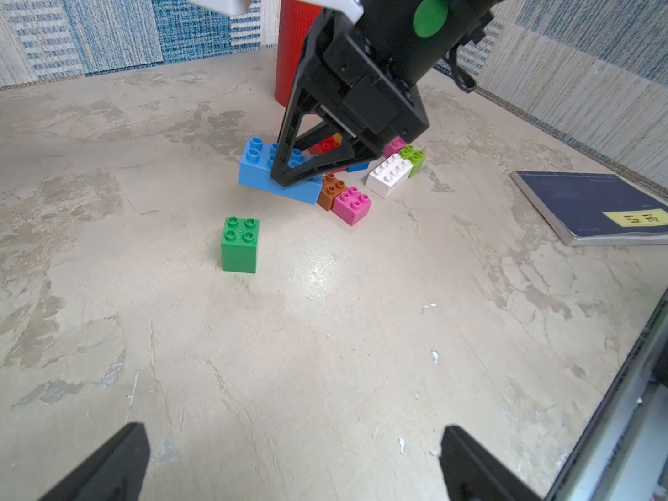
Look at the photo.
* **claw alignment to the white brick at pixel (x=390, y=175):** Right 114 millimetres and up 9 millimetres.
* **Euclidean distance to the lime brick at pixel (x=414, y=159) from fingertips:** 390 millimetres.
* **the white brick at pixel (x=390, y=175) ahead of fingertips along the gripper's axis:** 327 millimetres.
